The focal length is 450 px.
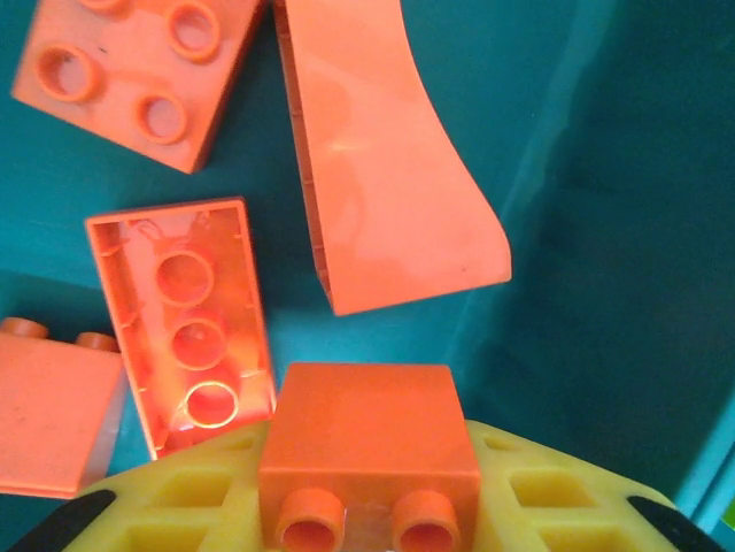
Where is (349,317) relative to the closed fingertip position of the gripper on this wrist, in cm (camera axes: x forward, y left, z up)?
(3.0, 0.5, 2.4)

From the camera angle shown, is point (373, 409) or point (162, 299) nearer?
point (373, 409)

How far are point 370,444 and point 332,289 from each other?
0.030 m

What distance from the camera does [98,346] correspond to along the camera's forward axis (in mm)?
104

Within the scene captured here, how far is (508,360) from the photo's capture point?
0.415ft

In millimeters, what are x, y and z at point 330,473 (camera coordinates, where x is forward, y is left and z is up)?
(64, 5, -28)

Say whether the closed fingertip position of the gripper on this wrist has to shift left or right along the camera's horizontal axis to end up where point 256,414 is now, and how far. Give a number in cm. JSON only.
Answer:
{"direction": "left", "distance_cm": 2.8}

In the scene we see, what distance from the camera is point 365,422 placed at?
0.243ft

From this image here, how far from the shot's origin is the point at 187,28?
80 millimetres

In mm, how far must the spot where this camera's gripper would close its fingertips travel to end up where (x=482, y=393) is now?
52

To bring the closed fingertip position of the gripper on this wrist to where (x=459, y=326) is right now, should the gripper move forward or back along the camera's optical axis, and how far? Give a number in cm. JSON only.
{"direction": "forward", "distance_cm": 3.8}

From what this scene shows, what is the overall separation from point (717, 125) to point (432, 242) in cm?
6.0

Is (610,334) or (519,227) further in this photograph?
(519,227)

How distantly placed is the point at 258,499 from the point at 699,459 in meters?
0.076

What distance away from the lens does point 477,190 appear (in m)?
0.087

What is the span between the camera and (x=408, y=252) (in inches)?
3.44

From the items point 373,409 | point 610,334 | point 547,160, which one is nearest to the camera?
point 373,409

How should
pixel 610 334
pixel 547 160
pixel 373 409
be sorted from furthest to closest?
pixel 547 160, pixel 610 334, pixel 373 409

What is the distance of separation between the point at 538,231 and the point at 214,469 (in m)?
0.099

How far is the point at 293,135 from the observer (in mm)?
107

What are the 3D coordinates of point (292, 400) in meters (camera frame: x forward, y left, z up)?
(0.080, 0.012, -0.022)

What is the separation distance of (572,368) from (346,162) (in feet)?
0.240

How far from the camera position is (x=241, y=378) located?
111 millimetres

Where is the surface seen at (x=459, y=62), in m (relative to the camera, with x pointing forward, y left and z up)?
(0.110, -0.024, 0.052)

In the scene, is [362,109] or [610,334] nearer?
[362,109]

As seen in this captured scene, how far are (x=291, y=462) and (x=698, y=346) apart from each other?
76mm

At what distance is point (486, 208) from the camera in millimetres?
89
